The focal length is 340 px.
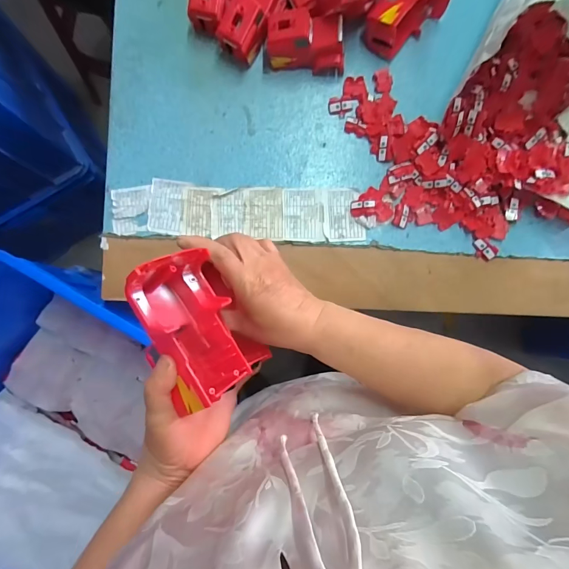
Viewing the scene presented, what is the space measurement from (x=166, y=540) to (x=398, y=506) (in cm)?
13.9

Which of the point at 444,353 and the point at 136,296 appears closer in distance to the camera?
the point at 136,296

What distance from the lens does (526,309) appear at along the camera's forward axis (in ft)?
1.85

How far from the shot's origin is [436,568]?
140 mm

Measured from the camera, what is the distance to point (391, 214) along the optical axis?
560 millimetres

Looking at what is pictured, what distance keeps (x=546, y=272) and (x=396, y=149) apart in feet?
1.05

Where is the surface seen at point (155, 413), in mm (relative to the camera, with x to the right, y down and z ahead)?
(-102, 102, 262)

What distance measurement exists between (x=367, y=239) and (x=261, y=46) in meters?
0.35

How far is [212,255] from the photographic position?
299 millimetres

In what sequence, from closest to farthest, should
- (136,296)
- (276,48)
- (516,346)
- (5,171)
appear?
(136,296), (276,48), (5,171), (516,346)

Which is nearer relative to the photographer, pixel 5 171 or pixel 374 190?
pixel 374 190

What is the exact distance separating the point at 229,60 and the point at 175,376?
0.54m

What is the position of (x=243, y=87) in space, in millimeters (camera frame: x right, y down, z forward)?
(-67, -319, 579)

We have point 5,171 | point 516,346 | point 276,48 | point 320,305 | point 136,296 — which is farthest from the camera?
point 516,346

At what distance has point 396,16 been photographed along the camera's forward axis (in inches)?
20.82

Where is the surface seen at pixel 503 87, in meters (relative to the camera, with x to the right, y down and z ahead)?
(0.340, -0.303, 0.549)

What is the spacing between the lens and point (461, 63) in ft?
1.88

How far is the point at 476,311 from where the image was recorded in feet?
1.82

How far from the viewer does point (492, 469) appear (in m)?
0.19

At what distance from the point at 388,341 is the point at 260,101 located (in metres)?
0.47

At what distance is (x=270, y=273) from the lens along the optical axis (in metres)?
0.32

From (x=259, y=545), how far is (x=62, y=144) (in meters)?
1.03

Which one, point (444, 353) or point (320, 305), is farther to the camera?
point (320, 305)
